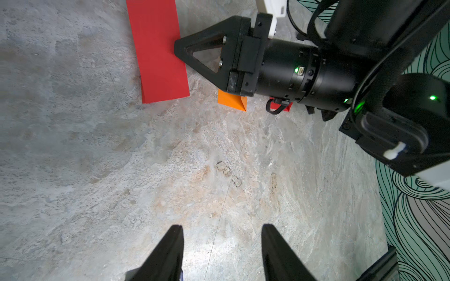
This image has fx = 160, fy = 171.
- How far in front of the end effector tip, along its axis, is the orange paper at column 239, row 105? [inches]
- around 8.8 in
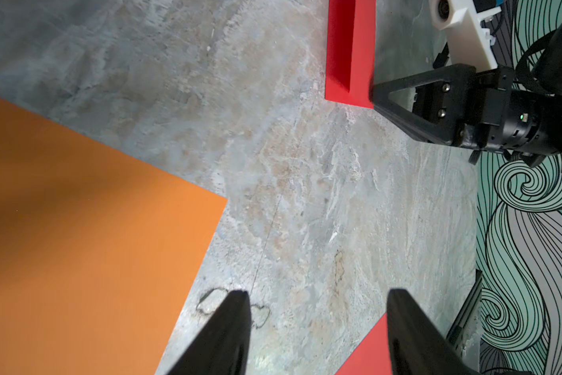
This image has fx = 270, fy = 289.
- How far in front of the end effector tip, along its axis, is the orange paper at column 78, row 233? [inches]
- around 0.9 in
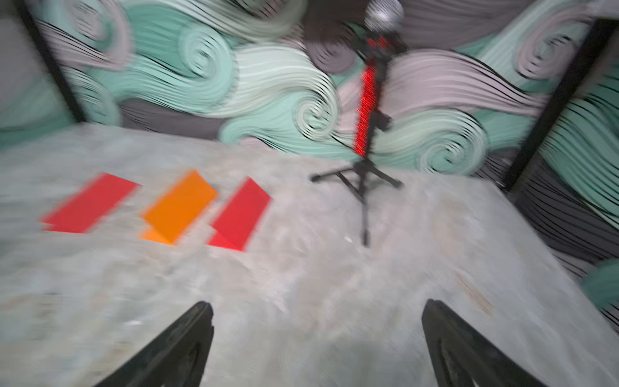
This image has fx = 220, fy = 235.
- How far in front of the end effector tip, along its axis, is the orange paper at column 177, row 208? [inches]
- around 9.4 in
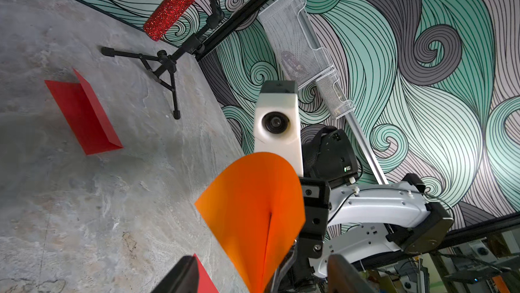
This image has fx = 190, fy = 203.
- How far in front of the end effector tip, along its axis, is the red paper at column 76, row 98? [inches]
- around 10.2 in
